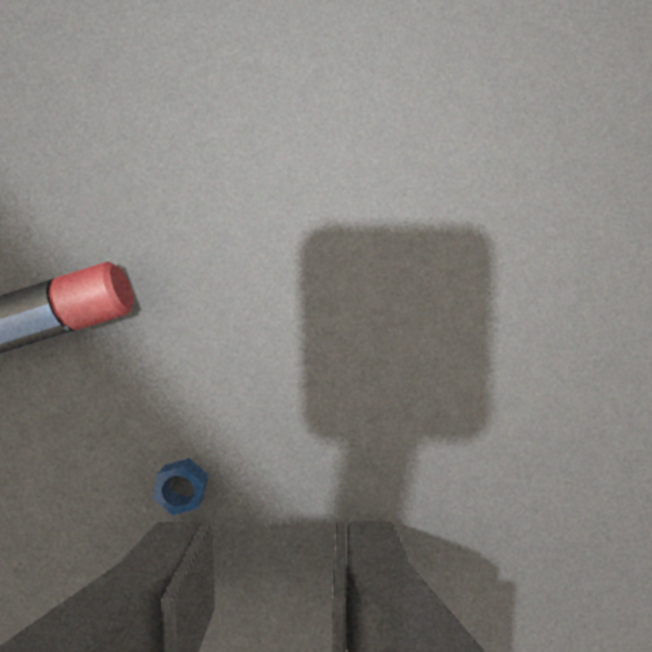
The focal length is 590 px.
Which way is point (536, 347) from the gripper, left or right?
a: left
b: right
b
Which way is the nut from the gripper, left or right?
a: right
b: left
b
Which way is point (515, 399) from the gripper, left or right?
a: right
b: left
a
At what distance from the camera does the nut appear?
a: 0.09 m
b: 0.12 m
b
